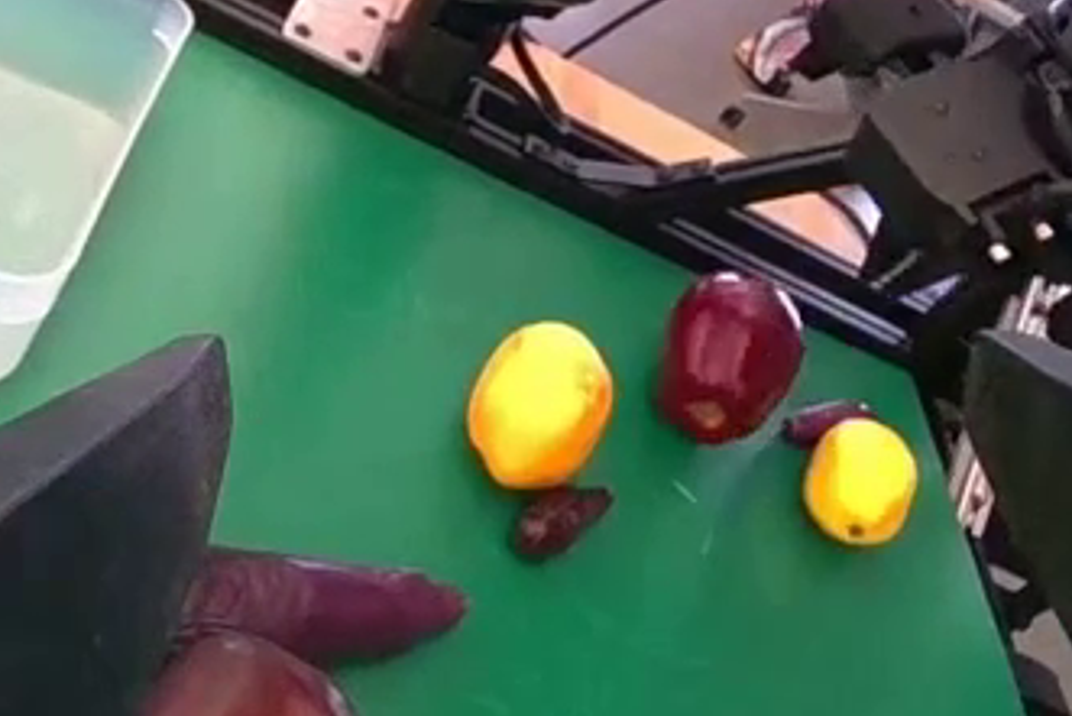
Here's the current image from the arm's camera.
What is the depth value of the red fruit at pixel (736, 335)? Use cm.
Its depth is about 49.0 cm.
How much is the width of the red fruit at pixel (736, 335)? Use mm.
About 65 mm.
